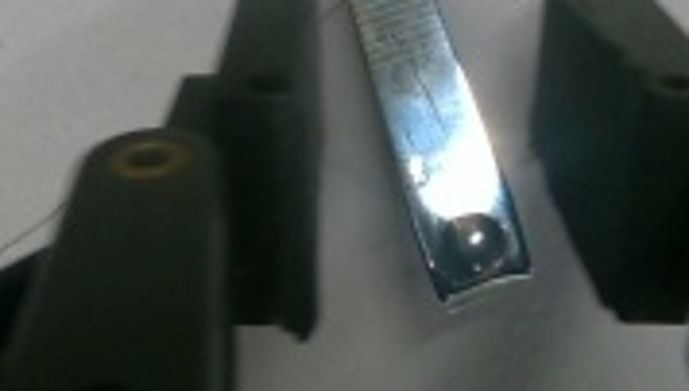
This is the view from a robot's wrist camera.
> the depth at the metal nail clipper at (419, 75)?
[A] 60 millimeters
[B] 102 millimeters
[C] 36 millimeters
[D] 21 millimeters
B
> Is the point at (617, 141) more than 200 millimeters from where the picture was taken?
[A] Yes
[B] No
B
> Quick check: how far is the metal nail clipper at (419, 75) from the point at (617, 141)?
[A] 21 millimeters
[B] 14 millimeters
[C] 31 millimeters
C
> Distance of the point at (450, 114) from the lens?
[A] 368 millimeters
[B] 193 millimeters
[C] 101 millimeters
C
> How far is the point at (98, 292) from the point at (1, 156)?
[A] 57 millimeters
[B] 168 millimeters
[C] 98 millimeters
A
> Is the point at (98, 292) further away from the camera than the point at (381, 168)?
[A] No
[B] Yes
A
